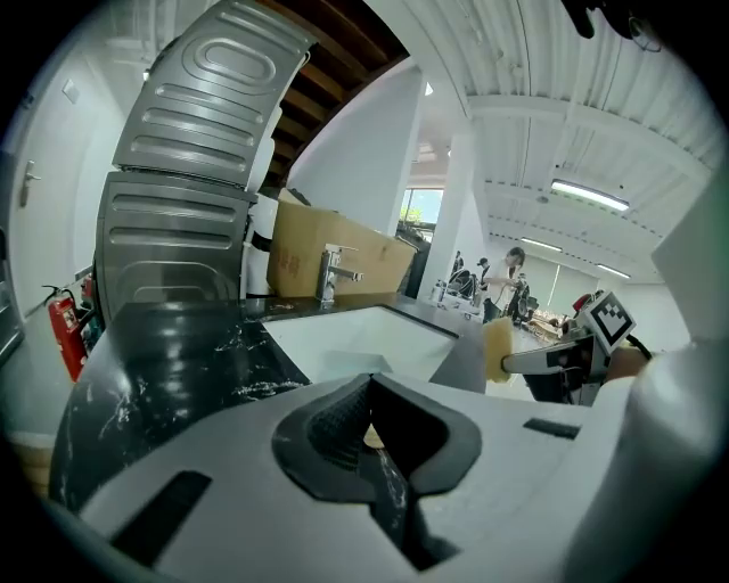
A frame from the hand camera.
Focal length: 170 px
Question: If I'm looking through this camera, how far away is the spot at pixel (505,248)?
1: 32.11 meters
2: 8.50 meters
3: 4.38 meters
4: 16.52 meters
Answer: 3

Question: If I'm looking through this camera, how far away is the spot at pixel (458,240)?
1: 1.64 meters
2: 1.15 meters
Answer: 1

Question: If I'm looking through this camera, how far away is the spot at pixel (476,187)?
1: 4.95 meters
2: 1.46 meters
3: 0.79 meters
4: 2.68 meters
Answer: 4

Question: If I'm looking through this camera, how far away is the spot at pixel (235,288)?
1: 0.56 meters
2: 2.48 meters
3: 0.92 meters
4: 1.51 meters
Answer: 1

